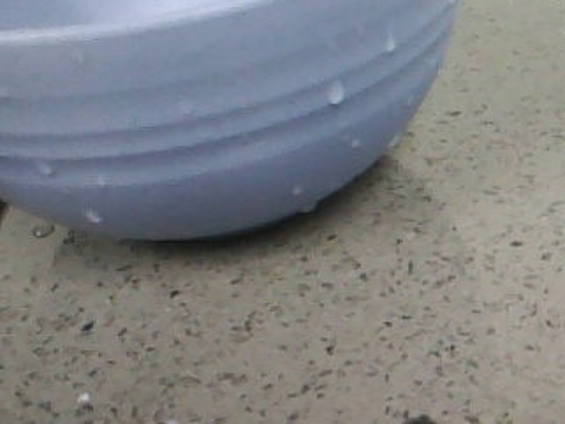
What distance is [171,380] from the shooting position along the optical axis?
0.610 ft

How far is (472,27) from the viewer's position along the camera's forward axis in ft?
1.019

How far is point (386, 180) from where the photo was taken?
0.770 feet

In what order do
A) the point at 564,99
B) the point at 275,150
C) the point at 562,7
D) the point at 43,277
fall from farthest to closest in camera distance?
the point at 562,7, the point at 564,99, the point at 43,277, the point at 275,150

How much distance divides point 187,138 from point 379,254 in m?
0.057

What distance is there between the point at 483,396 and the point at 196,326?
0.226ft

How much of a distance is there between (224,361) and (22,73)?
0.229 feet

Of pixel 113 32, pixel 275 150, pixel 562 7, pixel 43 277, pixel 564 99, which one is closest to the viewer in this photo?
pixel 113 32

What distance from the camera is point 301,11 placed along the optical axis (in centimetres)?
16.2

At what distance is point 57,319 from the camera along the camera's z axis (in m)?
0.211

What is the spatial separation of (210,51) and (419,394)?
0.255ft

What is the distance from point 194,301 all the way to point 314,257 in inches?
1.20

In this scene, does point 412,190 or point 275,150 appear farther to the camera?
point 412,190

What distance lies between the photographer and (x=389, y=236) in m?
0.213

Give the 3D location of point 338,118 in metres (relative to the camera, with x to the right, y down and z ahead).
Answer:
(0.012, -0.020, 0.186)

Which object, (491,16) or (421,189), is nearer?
(421,189)

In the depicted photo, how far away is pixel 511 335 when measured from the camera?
176 millimetres

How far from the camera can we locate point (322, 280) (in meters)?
0.204

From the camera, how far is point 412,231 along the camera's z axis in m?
0.213

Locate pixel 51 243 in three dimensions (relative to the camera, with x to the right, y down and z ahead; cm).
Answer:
(-6.0, 0.9, 23.9)

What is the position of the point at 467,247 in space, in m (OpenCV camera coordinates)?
(0.044, 0.008, 0.204)

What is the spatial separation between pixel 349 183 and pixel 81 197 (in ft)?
0.251

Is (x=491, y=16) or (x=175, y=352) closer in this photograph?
(x=175, y=352)
